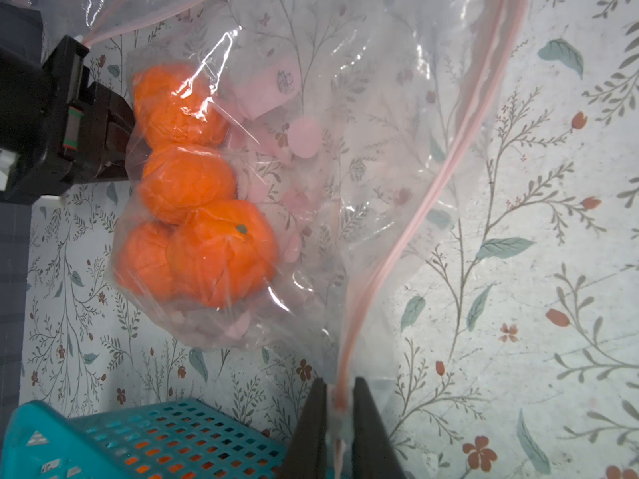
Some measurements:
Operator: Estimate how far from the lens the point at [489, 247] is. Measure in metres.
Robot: I'd estimate 0.158 m.
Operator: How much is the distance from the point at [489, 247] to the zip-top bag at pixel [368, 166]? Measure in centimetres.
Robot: About 9.5 cm apart.
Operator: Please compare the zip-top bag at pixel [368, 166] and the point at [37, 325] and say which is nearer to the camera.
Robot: The nearer one is the zip-top bag at pixel [368, 166].
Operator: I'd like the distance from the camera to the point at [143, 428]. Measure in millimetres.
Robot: 189 mm or so.
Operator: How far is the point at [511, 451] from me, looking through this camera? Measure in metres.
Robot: It's about 0.146 m away.
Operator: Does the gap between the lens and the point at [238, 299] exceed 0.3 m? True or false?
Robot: false
